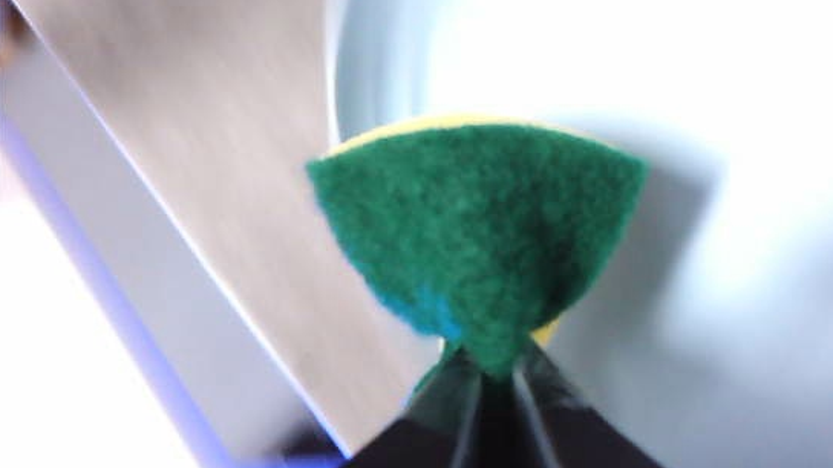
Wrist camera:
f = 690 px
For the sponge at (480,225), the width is 5.5 cm.
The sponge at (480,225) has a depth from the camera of 12.6 cm.
